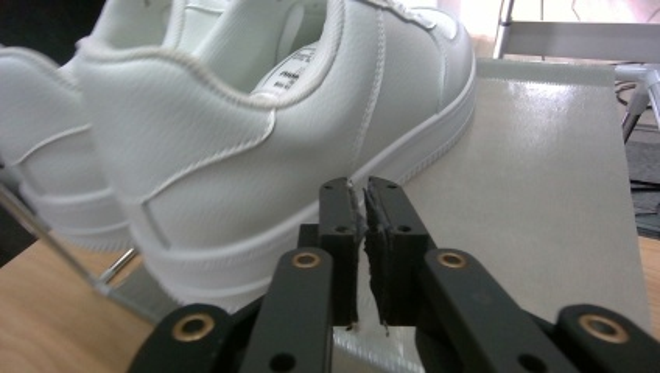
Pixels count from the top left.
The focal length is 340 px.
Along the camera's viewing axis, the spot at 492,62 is 27.8 cm out.
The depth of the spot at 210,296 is 11.0 cm.
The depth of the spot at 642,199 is 119.4 cm.
